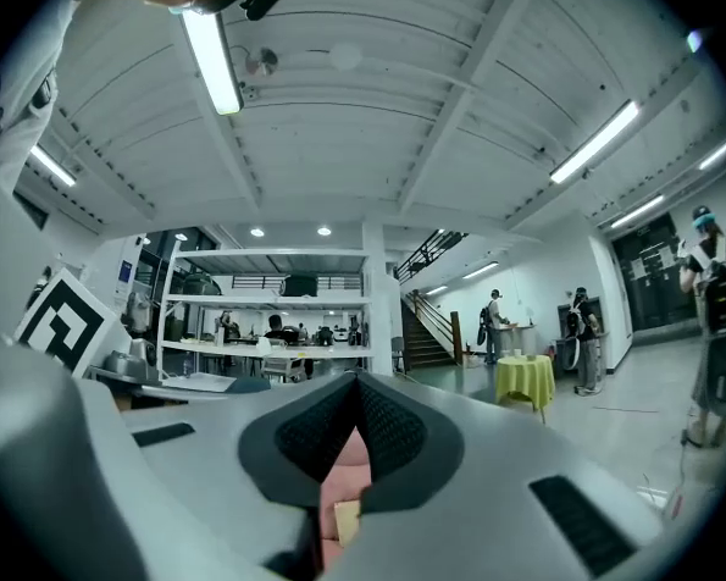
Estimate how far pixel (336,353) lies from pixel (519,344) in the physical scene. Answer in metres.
3.91
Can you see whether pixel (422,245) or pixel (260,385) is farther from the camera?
pixel (422,245)
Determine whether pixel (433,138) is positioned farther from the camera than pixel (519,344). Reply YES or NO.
NO
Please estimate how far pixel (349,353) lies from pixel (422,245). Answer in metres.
5.51
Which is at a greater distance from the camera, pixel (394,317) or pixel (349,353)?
pixel (394,317)
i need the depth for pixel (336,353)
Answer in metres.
1.36
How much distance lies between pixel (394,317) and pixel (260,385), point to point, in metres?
3.21
